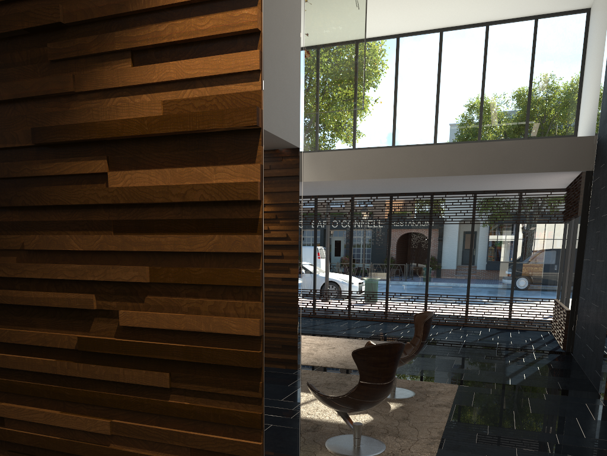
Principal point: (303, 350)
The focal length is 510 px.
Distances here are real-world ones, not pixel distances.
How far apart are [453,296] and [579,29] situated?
17.5ft

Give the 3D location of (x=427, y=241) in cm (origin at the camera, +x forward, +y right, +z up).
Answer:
(1101, 267, 234)

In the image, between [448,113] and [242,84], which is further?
[448,113]

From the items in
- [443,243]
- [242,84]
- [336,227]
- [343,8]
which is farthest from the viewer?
[336,227]

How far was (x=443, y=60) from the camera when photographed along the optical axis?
10.3 metres

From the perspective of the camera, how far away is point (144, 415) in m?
1.68

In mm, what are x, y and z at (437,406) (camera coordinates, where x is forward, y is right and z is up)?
(5245, 1378, -568)

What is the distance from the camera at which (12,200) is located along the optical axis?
1693 millimetres

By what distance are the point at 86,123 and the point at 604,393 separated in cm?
575

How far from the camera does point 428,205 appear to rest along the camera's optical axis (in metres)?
10.8

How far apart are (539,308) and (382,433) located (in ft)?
24.5

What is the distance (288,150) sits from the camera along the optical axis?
1.55 meters

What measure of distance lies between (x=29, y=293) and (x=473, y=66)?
10856 millimetres

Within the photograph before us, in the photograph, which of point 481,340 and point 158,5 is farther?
point 481,340

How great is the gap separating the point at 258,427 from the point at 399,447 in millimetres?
2813

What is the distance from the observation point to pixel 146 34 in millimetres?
1420

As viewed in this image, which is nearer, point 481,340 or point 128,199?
point 128,199

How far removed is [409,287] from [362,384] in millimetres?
7988

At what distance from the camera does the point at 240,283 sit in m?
1.46

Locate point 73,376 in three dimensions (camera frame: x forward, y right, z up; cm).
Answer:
(176, -79, -9)

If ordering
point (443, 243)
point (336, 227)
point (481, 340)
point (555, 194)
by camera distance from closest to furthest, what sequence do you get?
point (481, 340) → point (555, 194) → point (443, 243) → point (336, 227)

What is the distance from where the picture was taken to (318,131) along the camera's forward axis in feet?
37.5

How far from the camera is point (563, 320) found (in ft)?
28.2
